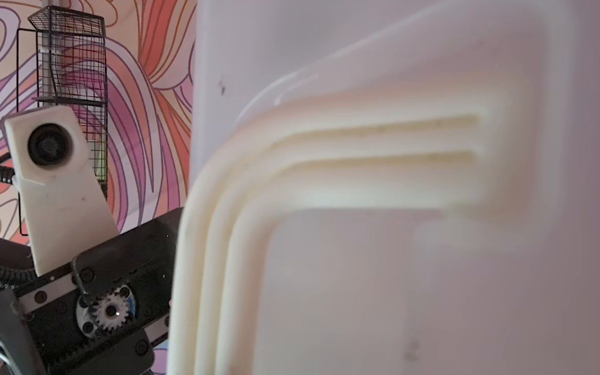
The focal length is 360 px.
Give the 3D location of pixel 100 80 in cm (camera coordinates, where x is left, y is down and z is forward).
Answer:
(37.1, -19.1, 60.1)

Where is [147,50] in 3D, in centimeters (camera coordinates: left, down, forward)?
(29.9, -25.4, 65.4)

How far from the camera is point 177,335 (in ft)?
0.226

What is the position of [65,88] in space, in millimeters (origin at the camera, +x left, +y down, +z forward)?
(423, -172, 566)

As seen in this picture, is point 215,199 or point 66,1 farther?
point 66,1

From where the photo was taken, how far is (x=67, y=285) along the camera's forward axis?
0.163m

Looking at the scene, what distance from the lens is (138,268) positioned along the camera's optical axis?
0.180m

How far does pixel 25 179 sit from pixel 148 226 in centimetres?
6.8

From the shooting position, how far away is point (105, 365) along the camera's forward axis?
0.512 feet

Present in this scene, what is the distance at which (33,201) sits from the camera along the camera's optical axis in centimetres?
15.2

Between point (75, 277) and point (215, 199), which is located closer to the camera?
point (215, 199)

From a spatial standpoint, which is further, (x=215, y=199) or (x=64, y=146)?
(x=64, y=146)

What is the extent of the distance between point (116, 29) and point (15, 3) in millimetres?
182

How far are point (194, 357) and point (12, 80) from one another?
73.2 cm

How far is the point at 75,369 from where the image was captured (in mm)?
147

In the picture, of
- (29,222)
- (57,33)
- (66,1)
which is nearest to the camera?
(29,222)

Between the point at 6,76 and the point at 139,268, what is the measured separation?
24.52 inches

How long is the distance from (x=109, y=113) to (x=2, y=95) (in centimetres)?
19.7

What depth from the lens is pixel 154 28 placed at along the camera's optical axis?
656 millimetres

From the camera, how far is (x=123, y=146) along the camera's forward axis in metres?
0.651

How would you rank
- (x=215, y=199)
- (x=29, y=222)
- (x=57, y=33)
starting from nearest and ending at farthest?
1. (x=215, y=199)
2. (x=29, y=222)
3. (x=57, y=33)

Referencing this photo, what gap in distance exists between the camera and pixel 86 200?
173 mm

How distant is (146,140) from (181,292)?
675 mm
